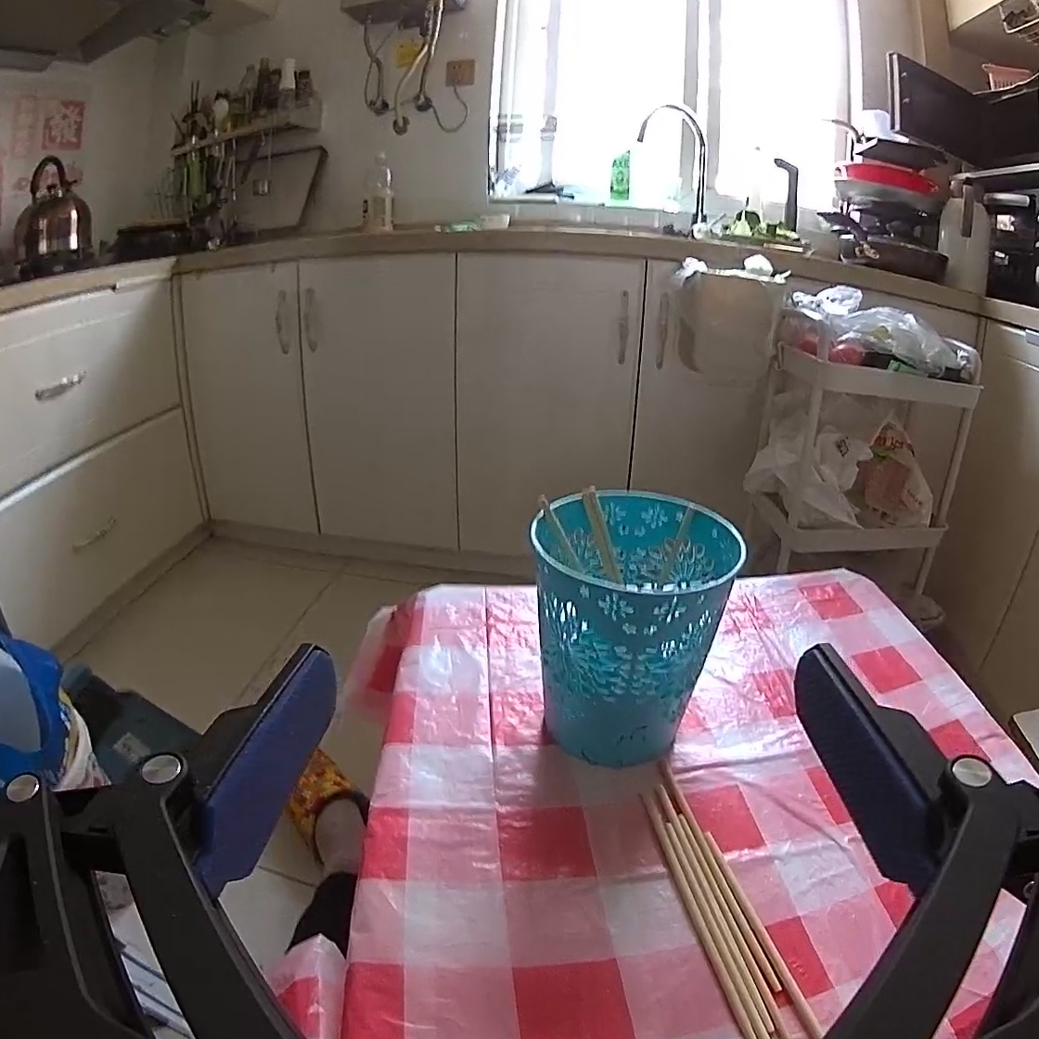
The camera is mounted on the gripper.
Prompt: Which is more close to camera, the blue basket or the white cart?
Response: The blue basket

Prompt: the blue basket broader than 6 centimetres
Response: Yes

